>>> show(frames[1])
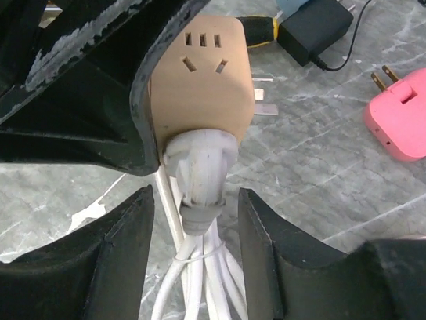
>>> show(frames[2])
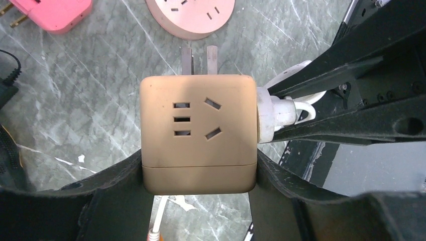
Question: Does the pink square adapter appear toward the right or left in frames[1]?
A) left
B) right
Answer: B

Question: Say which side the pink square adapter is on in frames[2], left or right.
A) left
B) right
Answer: A

